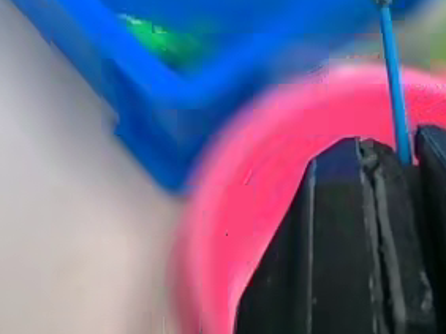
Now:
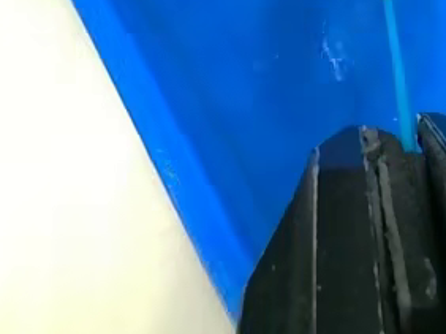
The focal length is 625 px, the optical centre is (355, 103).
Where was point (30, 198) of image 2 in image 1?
out of view
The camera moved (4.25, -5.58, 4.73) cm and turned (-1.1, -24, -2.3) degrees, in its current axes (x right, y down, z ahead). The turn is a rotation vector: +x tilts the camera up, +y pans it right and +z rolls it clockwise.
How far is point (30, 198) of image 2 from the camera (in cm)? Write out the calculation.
Same point in image 1: out of view, so can't triangulate
Depth: about 24.8 cm
